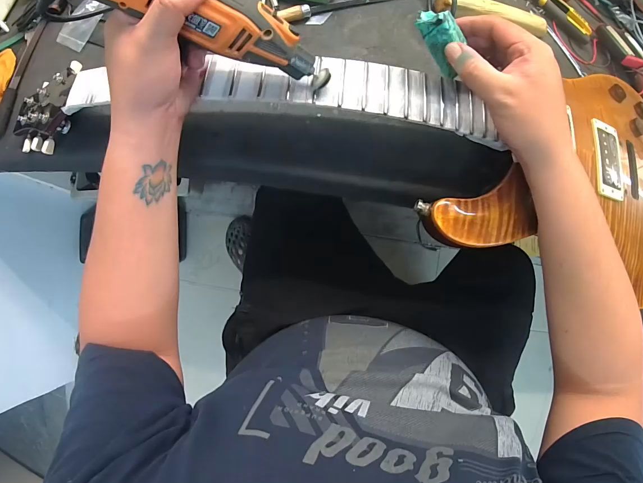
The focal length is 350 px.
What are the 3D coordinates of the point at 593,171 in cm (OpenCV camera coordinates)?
(30.1, -8.5, 28.9)

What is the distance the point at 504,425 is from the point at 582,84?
1.326ft

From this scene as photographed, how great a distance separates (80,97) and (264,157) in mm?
210

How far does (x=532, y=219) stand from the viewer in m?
0.291

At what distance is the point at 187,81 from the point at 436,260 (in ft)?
3.270

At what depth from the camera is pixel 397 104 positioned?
275 mm

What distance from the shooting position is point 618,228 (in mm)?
287

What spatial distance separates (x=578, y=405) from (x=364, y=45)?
1.438 ft

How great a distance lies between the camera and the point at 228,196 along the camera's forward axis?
1.063m

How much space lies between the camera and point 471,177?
0.340 meters

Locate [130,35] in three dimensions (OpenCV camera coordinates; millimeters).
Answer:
(-126, -141, 175)

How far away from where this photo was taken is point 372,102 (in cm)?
27.4

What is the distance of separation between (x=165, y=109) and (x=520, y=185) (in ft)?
1.029

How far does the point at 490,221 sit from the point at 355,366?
0.189 m

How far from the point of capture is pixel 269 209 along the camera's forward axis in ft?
1.923

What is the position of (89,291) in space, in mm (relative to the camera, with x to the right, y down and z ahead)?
(-208, 41, 257)

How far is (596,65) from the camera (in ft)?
1.178

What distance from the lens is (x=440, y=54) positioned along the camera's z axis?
0.788 ft
